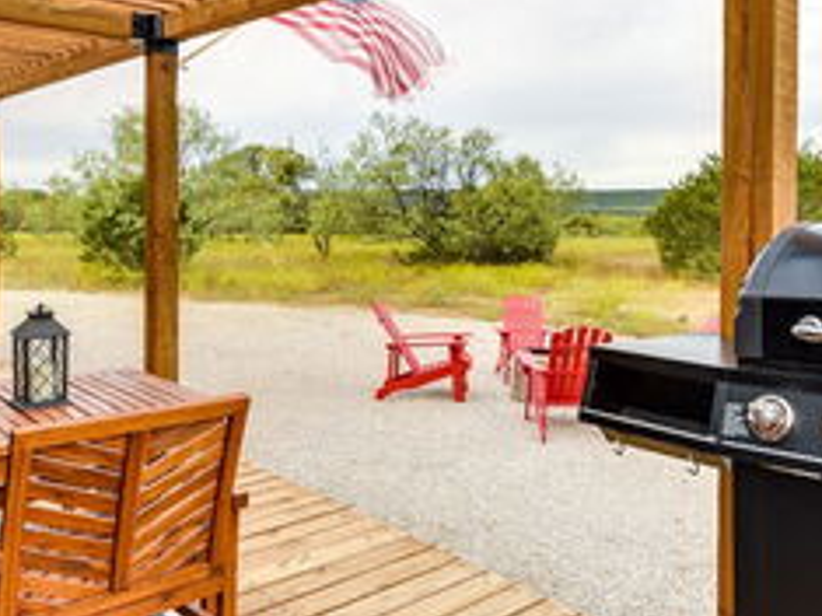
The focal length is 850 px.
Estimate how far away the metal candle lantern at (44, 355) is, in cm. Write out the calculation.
Edge pixels: (40, 303), (40, 408)
Actual size ~ 31.1 cm
Apparent size = 408 - 303 = 105 px
Distance from the camera = focal length * actual size / apparent size = 850 * 31.1 / 105 = 251.8 cm
